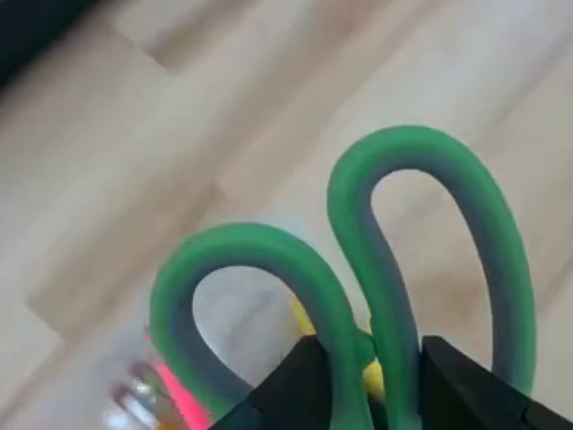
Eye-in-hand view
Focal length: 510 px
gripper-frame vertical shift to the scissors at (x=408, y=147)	0.045 metres up
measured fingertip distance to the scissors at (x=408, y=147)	0.046 metres
